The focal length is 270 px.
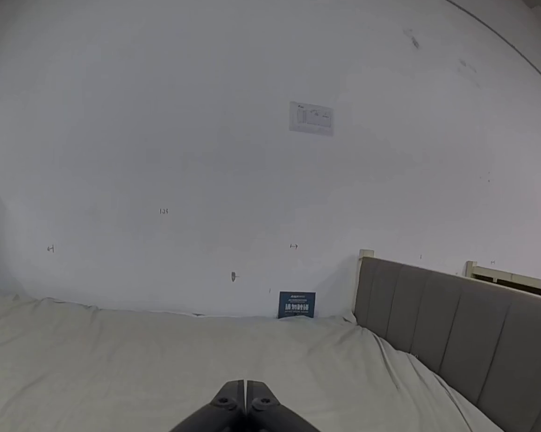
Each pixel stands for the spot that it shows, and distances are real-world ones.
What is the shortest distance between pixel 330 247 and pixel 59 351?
1.187 metres

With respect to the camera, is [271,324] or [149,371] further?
[271,324]

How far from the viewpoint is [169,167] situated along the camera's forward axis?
3.868 feet

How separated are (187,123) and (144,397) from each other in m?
1.147

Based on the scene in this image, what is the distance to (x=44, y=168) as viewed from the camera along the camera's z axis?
108.1 cm

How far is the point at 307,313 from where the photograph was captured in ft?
4.004

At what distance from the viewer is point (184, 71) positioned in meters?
1.215

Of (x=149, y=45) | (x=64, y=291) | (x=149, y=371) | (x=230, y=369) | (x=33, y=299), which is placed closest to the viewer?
(x=149, y=371)

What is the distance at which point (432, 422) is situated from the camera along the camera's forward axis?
1.208ft

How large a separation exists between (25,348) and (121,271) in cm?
63.1

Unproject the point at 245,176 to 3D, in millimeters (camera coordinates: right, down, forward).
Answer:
(-111, -187, 1227)

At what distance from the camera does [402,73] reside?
141.0 centimetres

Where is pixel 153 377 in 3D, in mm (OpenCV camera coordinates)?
(-290, 390, 523)

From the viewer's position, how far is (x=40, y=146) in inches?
42.69

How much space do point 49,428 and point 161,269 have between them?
0.900 meters

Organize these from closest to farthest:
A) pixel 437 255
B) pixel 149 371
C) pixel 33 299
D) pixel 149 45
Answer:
pixel 149 371
pixel 33 299
pixel 149 45
pixel 437 255

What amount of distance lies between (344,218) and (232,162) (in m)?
0.597

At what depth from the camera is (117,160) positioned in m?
1.144

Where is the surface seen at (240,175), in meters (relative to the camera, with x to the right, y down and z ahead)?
(-0.135, -0.189, 1.225)

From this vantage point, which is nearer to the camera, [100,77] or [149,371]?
[149,371]

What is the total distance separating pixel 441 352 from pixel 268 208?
0.912 m

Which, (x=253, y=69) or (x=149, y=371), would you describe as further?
(x=253, y=69)

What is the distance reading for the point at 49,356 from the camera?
0.489 metres
